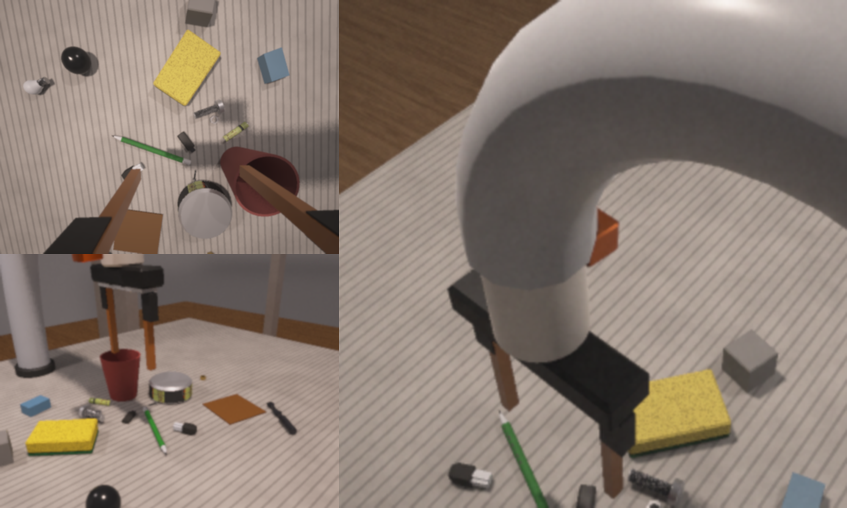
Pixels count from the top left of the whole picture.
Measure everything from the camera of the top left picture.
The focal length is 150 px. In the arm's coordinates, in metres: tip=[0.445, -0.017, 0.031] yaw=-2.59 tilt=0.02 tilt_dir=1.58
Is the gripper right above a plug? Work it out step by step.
Plug: pixel (186, 141)
Where the gripper would land: (182, 146)
Offset right in the picture: about 0.006 m
Offset up in the picture: about 0.010 m
Picture right, in the arm's axes = (cos(yaw), sin(yaw)) = (cos(-2.59), sin(-2.59)) = (-0.852, -0.524)
Picture up, in the arm's axes = (-sin(yaw), cos(yaw)) = (0.524, -0.852)
Move = offset right * picture right + offset up * picture up = 0.006 * (-0.852, -0.524) + 0.010 * (0.524, -0.852) = (0.000, -0.012) m
New position = tip + move = (0.445, -0.017) + (0.000, -0.012) = (0.445, -0.029) m
Distance to move = sqrt(0.000^2 + (-0.012)^2) = 0.012 m
Lined up (within 0.02 m)? 0.012 < 0.02, so yes
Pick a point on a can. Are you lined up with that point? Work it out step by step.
Can: pixel (204, 209)
Where the gripper would land: (182, 146)
Offset right in the picture: about 0.028 m
Offset up in the picture: about -0.091 m
Picture right, in the arm's axes = (cos(yaw), sin(yaw)) = (cos(-2.59), sin(-2.59)) = (-0.852, -0.524)
Picture up, in the arm's axes = (-sin(yaw), cos(yaw)) = (0.524, -0.852)
Move = offset right * picture right + offset up * picture up = 0.028 * (-0.852, -0.524) + (-0.091) * (0.524, -0.852) = (-0.072, 0.063) m
New position = tip + move = (0.445, -0.017) + (-0.072, 0.063) = (0.373, 0.046) m
Distance to move = sqrt((-0.072)^2 + 0.063^2) = 0.096 m
Lined up (within 0.02 m)? 0.096 >= 0.02, so no
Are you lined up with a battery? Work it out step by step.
Battery: pixel (235, 132)
Where the gripper would land: (182, 146)
Offset right in the picture: about 0.085 m
Offset up in the picture: about 0.024 m
Picture right, in the arm's axes = (cos(yaw), sin(yaw)) = (cos(-2.59), sin(-2.59)) = (-0.852, -0.524)
Picture up, in the arm's axes = (-sin(yaw), cos(yaw)) = (0.524, -0.852)
Move = offset right * picture right + offset up * picture up = 0.085 * (-0.852, -0.524) + 0.024 * (0.524, -0.852) = (-0.060, -0.065) m
New position = tip + move = (0.445, -0.017) + (-0.060, -0.065) = (0.385, -0.082) m
Distance to move = sqrt((-0.060)^2 + (-0.065)^2) = 0.088 m
Lined up (within 0.02 m)? 0.088 >= 0.02, so no
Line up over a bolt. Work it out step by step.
Bolt: pixel (212, 109)
Where the gripper would land: (182, 146)
Offset right in the picture: about 0.047 m
Offset up in the picture: about 0.061 m
Picture right, in the arm's axes = (cos(yaw), sin(yaw)) = (cos(-2.59), sin(-2.59)) = (-0.852, -0.524)
Picture up, in the arm's axes = (-sin(yaw), cos(yaw)) = (0.524, -0.852)
Move = offset right * picture right + offset up * picture up = 0.047 * (-0.852, -0.524) + 0.061 * (0.524, -0.852) = (-0.008, -0.077) m
New position = tip + move = (0.445, -0.017) + (-0.008, -0.077) = (0.437, -0.094) m
Distance to move = sqrt((-0.008)^2 + (-0.077)^2) = 0.077 m
Already lined up (within 0.02 m)? 0.077 >= 0.02, so no
